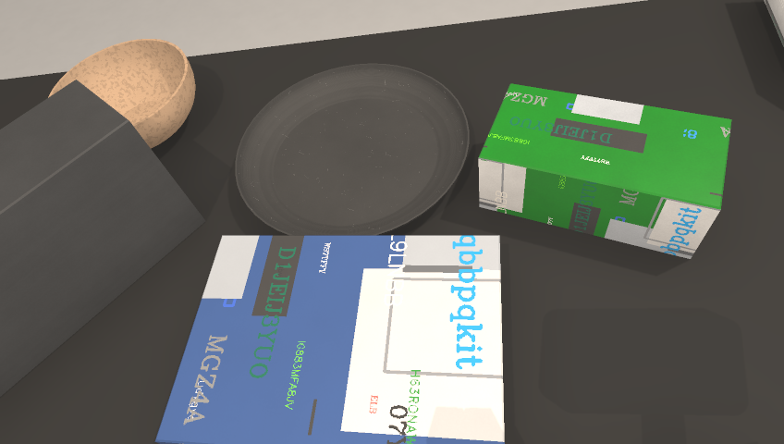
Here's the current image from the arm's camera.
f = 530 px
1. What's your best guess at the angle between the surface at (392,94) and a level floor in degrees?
approx. 24 deg
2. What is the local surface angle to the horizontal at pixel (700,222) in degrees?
approx. 90 deg
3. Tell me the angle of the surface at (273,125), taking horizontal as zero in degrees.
approx. 31 deg
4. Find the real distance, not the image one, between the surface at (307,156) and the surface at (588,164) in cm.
approx. 18.6 cm
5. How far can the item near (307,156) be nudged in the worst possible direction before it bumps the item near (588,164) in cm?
approx. 1.5 cm
